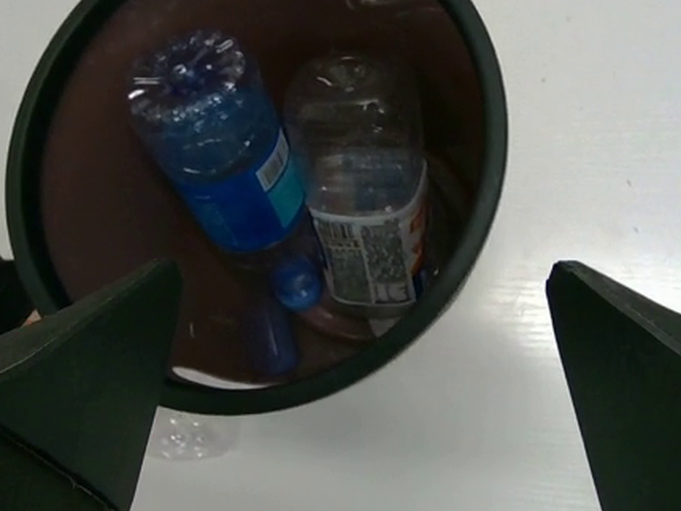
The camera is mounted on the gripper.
the bin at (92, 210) horizontal side vs hand = left
the bottle at (353, 116) distance along gripper axis (cm) = 15
the bin depth from viewpoint (cm) = 27
